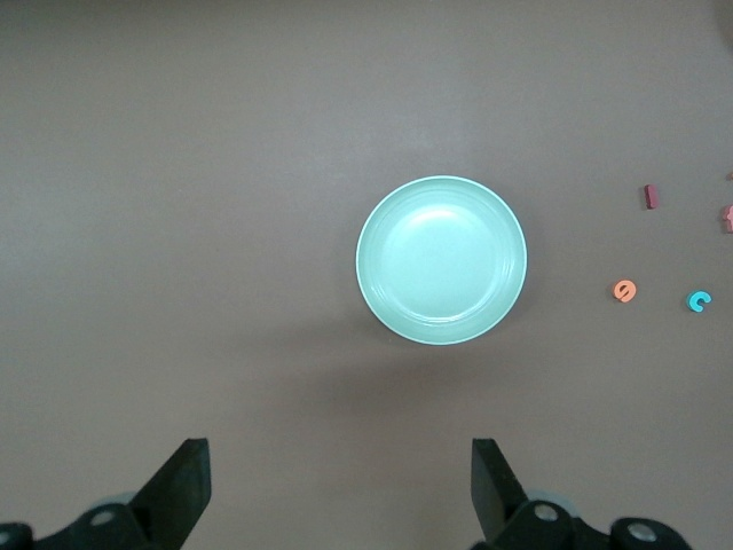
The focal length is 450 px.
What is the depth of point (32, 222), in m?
0.55
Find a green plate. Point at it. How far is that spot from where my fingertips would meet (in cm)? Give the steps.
Where the fingertips would meet: pixel (342, 447), depth ≈ 16.4 cm
Green plate: pixel (441, 249), depth ≈ 53.2 cm
Forward = object depth - fingertip depth = 53.2 - 16.4 = 36.8 cm
Right of the fingertips ≈ 9.6 cm
Down from the fingertips ≈ -9.9 cm
Distance = sqrt(forward^2 + right^2 + down^2) = sqrt(36.8^2 + 9.6^2 + (-9.9)^2) = 39.3 cm
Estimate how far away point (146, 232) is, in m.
0.55
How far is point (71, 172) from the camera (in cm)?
54.3
